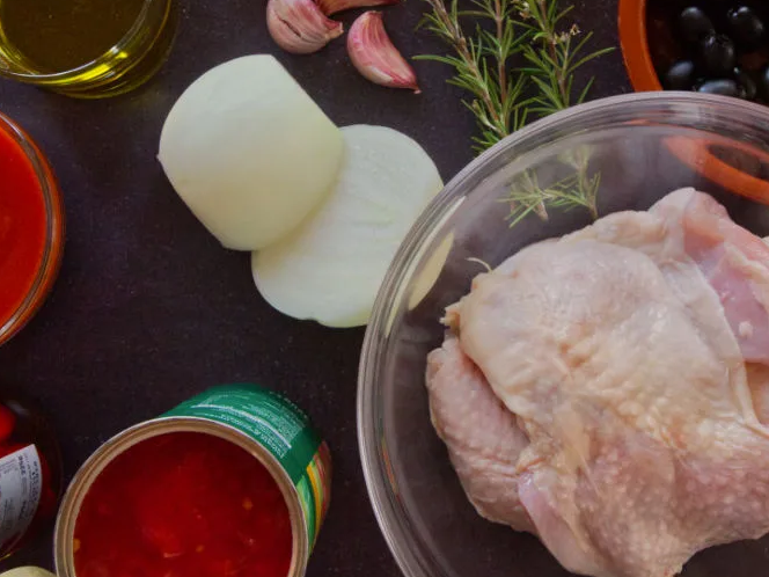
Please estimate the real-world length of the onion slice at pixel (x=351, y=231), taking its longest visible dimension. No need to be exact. 84mm
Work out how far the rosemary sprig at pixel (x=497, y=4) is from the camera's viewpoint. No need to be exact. 492mm
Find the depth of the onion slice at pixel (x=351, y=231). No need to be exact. 502mm
